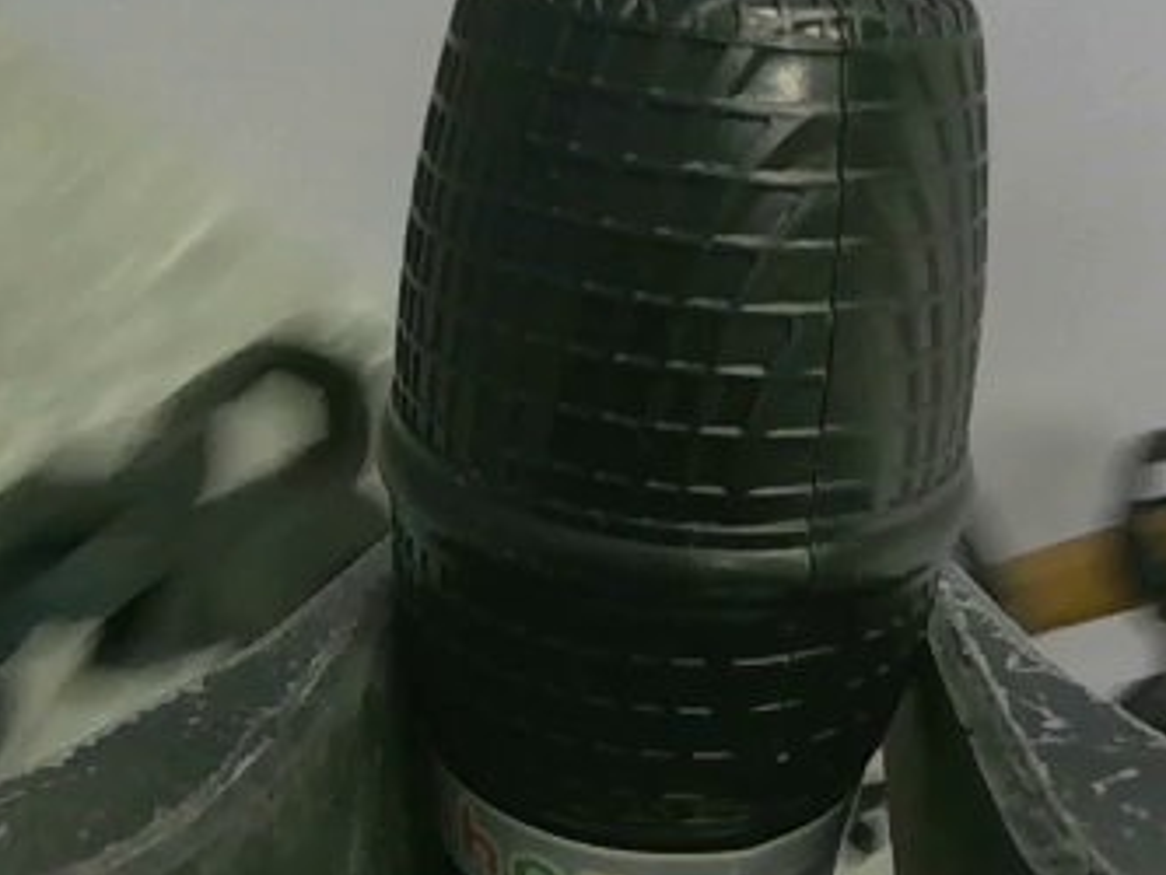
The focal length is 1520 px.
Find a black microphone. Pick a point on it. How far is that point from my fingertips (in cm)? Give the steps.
Where the fingertips would meet: at (683, 561), depth ~ 14.9 cm
Black microphone: at (691, 278), depth ~ 9.8 cm
Forward = object depth - fingertip depth = 9.8 - 14.9 = -5.1 cm
Right of the fingertips ~ 0.3 cm
Down from the fingertips ~ -2.4 cm
Distance = sqrt(forward**2 + right**2 + down**2) = sqrt((-5.1)**2 + 0.3**2 + (-2.4)**2) = 5.6 cm
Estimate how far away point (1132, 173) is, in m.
0.579
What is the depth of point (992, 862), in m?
0.083
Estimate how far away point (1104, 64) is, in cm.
54.5
